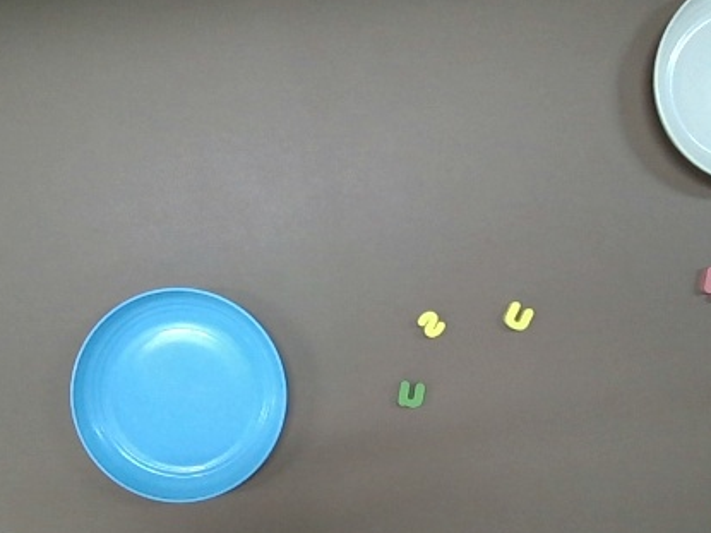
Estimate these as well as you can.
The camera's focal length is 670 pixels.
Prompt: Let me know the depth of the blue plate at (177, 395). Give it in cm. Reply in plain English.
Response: The blue plate at (177, 395) lies at roughly 60.6cm from the camera.

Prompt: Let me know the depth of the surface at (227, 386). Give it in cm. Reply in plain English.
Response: The surface at (227, 386) lies at roughly 61.1cm from the camera.

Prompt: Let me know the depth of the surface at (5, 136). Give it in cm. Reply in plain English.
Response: The surface at (5, 136) lies at roughly 60.3cm from the camera.

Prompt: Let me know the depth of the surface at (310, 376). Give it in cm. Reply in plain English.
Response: The surface at (310, 376) lies at roughly 62.6cm from the camera.

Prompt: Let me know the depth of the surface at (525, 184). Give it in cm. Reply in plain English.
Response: The surface at (525, 184) lies at roughly 65.4cm from the camera.

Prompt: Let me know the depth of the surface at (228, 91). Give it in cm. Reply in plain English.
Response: The surface at (228, 91) lies at roughly 62.7cm from the camera.

